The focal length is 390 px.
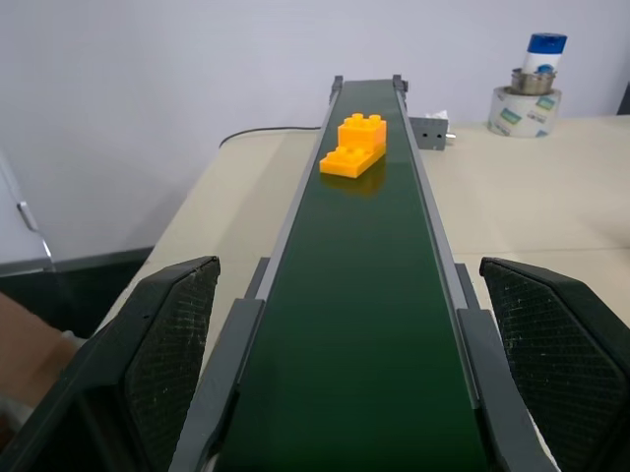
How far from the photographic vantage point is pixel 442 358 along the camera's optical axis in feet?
0.424

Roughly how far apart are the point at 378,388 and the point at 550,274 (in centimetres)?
6.2

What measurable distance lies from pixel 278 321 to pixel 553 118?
0.589 metres

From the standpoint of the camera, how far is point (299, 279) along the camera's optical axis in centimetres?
17.4

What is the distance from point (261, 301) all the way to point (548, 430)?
0.107m

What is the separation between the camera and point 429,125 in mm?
541

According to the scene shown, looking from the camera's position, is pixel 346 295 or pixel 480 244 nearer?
pixel 346 295

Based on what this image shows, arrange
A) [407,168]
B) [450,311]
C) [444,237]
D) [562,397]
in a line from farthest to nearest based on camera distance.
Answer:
[407,168]
[444,237]
[450,311]
[562,397]

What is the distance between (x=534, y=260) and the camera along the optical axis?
0.314m

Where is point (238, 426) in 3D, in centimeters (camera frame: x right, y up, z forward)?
(-2.2, -5.4, 11.1)

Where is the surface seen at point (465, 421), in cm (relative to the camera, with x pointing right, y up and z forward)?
(4.1, -5.0, 10.5)

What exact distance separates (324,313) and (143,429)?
0.320 feet

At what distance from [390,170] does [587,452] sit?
22.6 cm

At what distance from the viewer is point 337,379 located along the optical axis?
4.92 inches

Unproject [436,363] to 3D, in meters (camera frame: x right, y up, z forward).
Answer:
(0.040, -0.041, 0.128)

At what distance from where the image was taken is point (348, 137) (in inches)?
10.79

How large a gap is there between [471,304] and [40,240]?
1246 millimetres

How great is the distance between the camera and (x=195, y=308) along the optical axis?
0.286 ft

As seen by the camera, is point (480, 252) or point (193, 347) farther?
point (480, 252)

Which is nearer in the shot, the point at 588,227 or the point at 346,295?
the point at 346,295

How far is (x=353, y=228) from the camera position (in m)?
0.210

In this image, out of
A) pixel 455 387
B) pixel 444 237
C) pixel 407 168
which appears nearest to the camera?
pixel 455 387

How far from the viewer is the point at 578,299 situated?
7.2 cm
